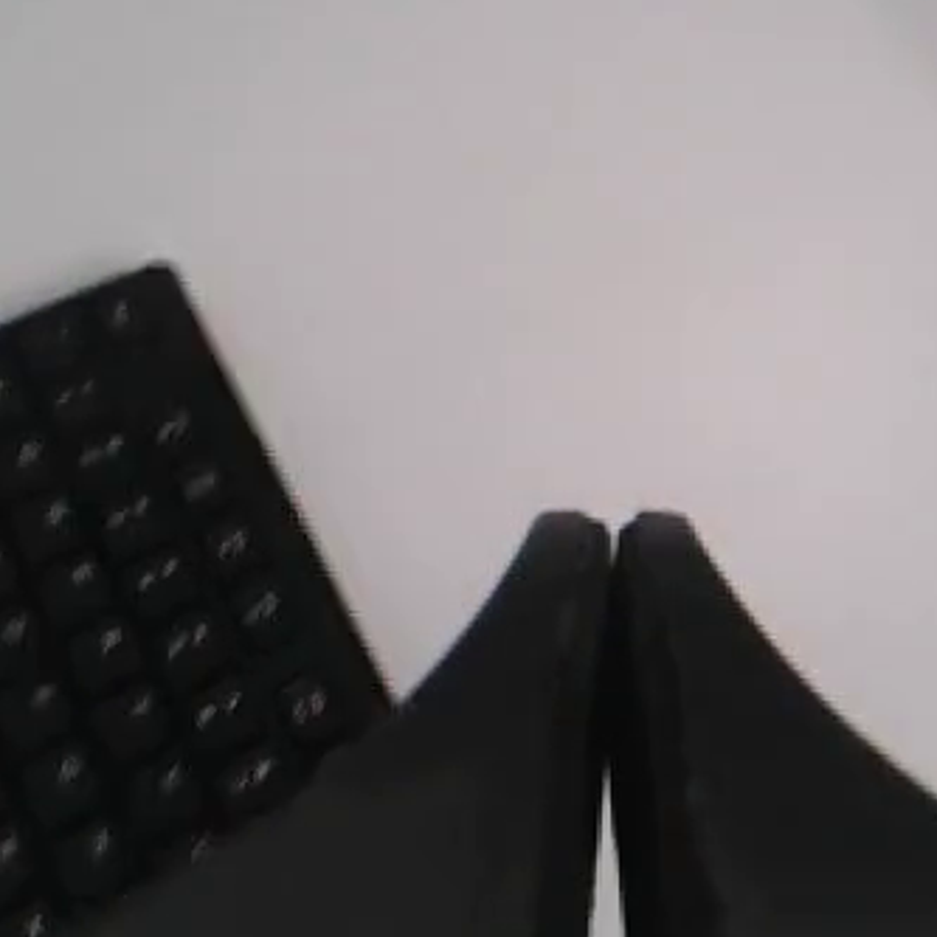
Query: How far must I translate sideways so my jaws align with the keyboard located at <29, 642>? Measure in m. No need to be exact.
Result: Left: 0.14 m
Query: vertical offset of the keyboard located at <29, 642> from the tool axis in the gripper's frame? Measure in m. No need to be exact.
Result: Down: 0.13 m
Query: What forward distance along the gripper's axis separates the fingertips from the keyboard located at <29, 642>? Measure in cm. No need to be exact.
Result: 20 cm
